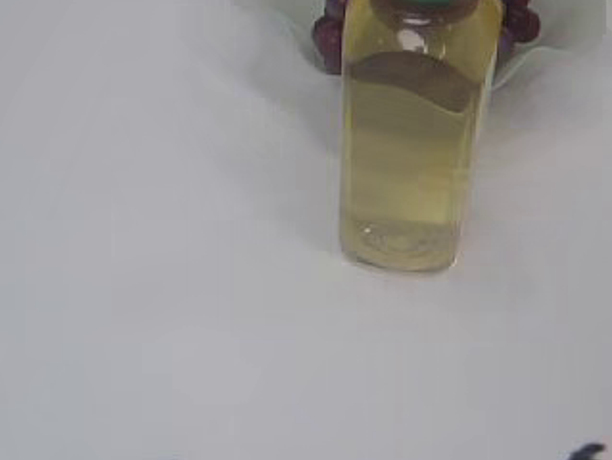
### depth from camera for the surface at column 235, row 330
Close to 0.428 meters.

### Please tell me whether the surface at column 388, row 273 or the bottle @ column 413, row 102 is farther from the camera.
The surface at column 388, row 273 is the farther one.

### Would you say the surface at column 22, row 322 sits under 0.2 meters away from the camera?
no

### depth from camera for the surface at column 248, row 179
Around 0.493 meters.

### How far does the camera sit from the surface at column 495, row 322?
That's 0.429 meters.

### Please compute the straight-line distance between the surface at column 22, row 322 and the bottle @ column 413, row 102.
Roughly 0.204 meters.

